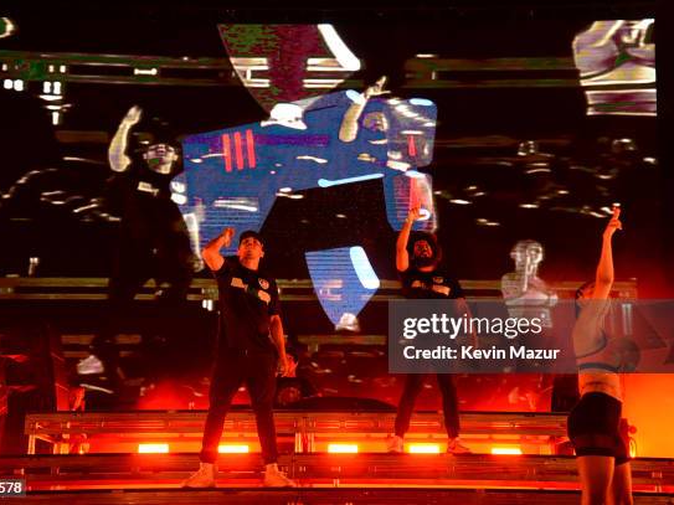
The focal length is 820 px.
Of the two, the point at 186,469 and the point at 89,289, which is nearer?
the point at 186,469

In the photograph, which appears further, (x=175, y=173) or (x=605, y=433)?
(x=175, y=173)

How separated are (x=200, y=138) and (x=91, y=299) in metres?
2.08

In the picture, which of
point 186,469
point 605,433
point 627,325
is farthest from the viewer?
point 627,325

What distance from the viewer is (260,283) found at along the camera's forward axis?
5.18 meters

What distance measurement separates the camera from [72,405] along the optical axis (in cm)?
711

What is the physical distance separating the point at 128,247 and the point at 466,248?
3.59m

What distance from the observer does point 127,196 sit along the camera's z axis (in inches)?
344

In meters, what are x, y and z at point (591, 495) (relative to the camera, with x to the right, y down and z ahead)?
(1.10, 1.05, 3.56)

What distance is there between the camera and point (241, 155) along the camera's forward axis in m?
8.81

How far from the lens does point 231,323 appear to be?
4968mm

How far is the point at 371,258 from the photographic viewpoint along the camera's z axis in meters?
8.64

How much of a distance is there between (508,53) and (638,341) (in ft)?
11.1

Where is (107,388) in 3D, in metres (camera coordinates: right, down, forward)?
(-2.37, 1.41, 8.41)

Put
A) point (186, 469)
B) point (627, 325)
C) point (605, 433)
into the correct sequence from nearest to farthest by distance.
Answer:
point (605, 433) < point (186, 469) < point (627, 325)

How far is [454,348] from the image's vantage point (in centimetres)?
772

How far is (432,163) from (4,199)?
4.60 meters

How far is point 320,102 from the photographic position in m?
8.94

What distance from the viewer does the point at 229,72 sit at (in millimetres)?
8939

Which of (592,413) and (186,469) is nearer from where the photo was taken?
(592,413)

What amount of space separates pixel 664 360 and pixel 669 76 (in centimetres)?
322

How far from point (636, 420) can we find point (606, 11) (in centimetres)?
441

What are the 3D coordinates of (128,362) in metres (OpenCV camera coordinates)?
(-2.16, 1.15, 8.47)
